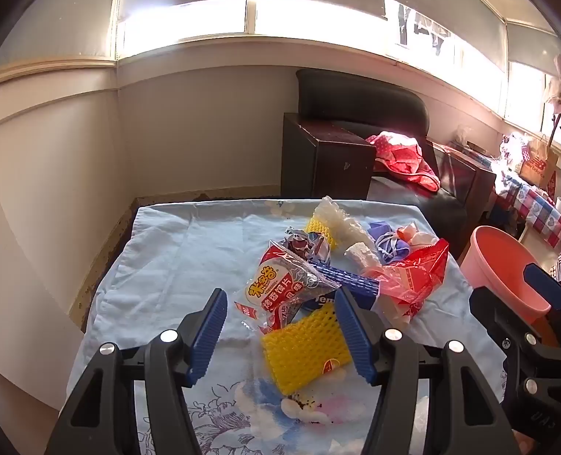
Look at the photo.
Q: How far apart are the spot at pixel column 341, row 169 and the spot at pixel column 375, row 176 in real space, point to point?
A: 325 millimetres.
Q: Checking: how far is the spot at pixel column 341, row 169 from my camera right now?
A: 603 millimetres.
Q: closer one? the spot at pixel column 375, row 176 / the spot at pixel column 216, row 209
A: The spot at pixel column 216, row 209.
Q: I want to know how far the spot at pixel column 150, row 323 is from the camera.
A: 196 millimetres.
Q: I want to know how far the spot at pixel column 275, row 123 is from the camera.
A: 1161 millimetres.
Q: Estimate depth: the spot at pixel column 223, row 377.
A: 160 millimetres.
Q: How much distance separates the camera from the spot at pixel column 334, row 92?
A: 939 millimetres.
Q: How much is the distance from the spot at pixel column 216, row 209 to the spot at pixel column 334, row 92?
A: 931 millimetres.
